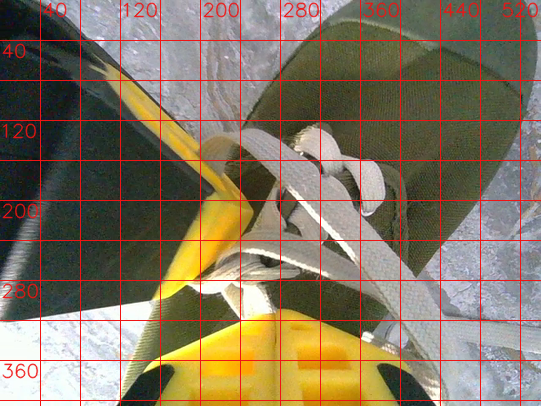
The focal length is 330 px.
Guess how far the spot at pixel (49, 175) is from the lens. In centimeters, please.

6.2 cm

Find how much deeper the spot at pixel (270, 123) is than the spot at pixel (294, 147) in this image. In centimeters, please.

2.5 cm

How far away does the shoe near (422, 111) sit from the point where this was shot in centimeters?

12.8 cm

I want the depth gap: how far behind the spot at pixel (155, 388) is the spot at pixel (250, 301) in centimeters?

4.5 cm

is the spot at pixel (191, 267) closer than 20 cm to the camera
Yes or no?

Yes

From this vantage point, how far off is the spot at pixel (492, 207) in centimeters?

16.1 cm

